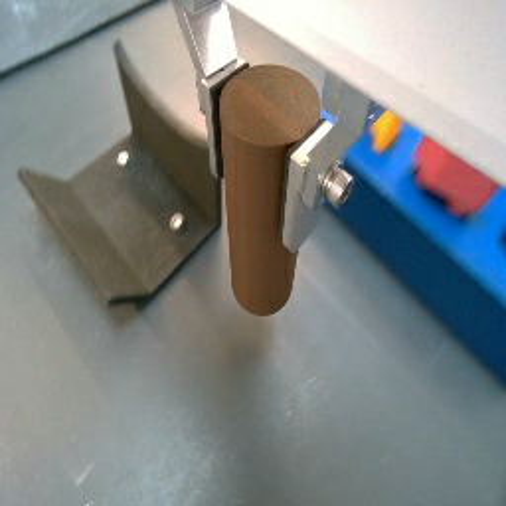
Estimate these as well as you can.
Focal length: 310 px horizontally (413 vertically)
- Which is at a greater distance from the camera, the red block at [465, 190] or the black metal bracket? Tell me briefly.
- The black metal bracket, I'd say.
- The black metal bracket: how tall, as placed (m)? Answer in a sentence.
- It stands 0.058m high.
